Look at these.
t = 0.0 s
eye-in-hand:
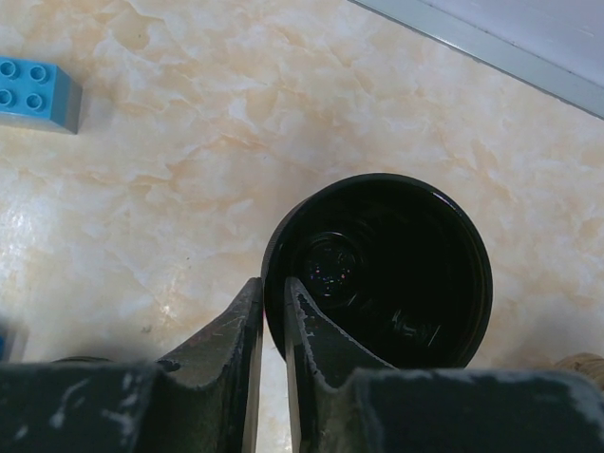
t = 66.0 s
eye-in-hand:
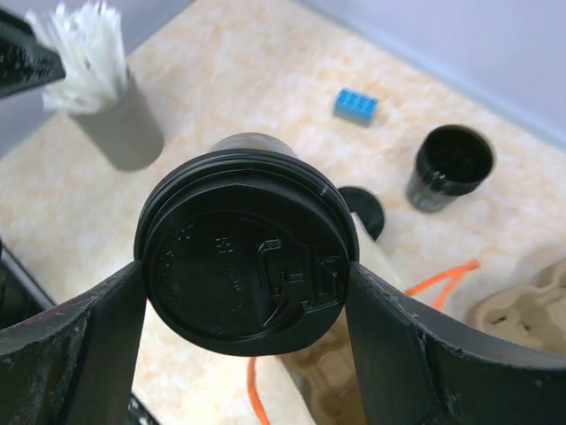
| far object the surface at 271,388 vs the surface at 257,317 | The surface at 271,388. |
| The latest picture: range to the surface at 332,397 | 0.471m. |
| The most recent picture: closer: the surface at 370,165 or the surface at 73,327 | The surface at 73,327. |
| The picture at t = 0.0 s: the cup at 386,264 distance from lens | 0.210m. |
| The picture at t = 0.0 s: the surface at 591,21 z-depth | 0.272m. |
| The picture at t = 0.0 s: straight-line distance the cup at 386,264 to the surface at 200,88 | 0.171m. |
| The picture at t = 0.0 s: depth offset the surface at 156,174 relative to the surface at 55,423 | 0.240m. |
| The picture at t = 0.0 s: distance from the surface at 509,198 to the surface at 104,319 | 0.297m. |
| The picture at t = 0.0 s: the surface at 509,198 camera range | 0.307m. |
